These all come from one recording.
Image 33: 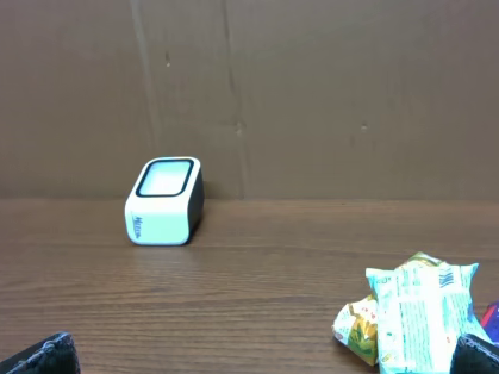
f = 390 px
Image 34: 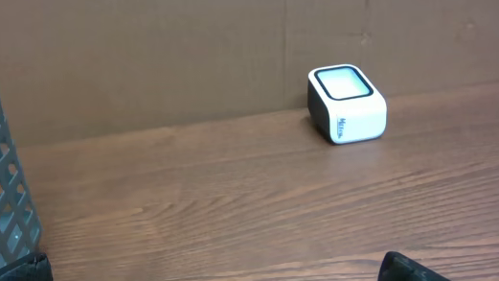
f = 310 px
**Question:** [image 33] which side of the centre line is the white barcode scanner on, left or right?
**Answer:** left

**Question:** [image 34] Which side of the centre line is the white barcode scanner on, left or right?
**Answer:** right

